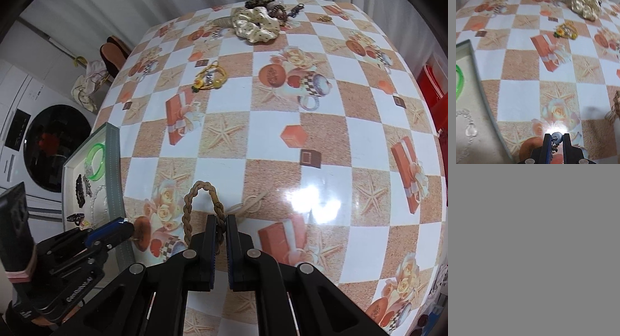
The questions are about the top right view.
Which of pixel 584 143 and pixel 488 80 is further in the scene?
pixel 488 80

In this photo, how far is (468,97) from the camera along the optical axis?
0.176 metres

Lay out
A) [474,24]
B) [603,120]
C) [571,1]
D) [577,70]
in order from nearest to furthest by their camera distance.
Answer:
[603,120], [577,70], [474,24], [571,1]

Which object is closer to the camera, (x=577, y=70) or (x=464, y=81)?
(x=464, y=81)

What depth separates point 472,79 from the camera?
19.2 cm

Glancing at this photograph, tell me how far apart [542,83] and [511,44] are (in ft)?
0.339

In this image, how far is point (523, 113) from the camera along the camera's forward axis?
7.05 inches

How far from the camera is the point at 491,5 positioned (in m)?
0.317

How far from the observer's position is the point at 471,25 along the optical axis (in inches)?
10.37

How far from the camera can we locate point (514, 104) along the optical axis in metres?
0.184

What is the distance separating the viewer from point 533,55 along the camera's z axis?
0.234 m

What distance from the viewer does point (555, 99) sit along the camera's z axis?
7.69 inches

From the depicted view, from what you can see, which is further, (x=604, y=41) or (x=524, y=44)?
(x=604, y=41)

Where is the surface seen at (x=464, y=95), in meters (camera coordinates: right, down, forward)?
(-0.118, 0.016, 0.177)

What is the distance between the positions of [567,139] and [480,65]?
0.188 m

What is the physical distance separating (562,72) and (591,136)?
0.119 meters

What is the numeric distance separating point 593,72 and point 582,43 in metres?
0.081

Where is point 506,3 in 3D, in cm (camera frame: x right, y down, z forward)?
(-10.3, -24.4, 32.9)

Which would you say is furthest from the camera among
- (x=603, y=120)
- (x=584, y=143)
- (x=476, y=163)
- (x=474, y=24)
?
(x=474, y=24)

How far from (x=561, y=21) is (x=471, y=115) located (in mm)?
293

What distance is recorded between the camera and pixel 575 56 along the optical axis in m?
0.246

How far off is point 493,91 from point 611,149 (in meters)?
0.215

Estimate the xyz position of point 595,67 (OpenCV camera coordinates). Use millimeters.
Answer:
(115, -32, 239)
